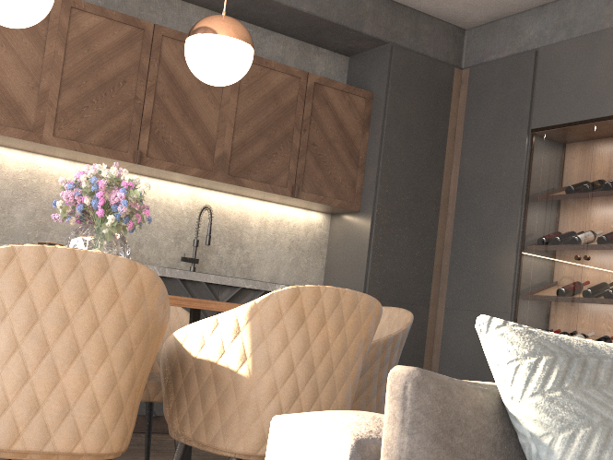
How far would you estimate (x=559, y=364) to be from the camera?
47.5 inches

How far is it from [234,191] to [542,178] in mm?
2029

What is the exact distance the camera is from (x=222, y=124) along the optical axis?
5180mm

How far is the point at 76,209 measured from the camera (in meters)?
2.57

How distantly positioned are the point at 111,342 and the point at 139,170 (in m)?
3.44

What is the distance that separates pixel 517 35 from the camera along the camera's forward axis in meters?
5.77

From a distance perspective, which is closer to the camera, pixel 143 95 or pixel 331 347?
pixel 331 347

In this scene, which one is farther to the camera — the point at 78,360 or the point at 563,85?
the point at 563,85

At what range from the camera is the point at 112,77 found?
4790 mm

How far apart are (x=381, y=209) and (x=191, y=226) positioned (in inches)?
51.9

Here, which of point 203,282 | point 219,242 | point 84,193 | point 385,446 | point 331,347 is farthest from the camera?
point 219,242

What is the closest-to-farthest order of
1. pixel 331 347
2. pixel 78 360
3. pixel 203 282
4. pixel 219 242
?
pixel 78 360, pixel 331 347, pixel 203 282, pixel 219 242

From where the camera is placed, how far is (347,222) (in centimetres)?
587

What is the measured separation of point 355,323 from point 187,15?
3869mm

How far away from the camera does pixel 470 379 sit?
18.3 ft

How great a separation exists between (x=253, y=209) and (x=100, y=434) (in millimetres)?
4001

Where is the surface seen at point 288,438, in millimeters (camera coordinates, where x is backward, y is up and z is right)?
(-1348, -348, -31)

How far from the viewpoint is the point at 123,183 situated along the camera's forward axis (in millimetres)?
2502

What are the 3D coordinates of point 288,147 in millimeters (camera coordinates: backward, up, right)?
(-5459, 546, -125)

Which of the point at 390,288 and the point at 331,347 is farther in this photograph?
the point at 390,288

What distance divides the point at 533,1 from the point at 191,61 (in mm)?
3538

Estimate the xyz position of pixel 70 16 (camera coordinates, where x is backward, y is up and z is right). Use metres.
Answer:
(-4.66, 1.22, -1.35)

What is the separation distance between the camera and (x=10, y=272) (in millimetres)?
1629
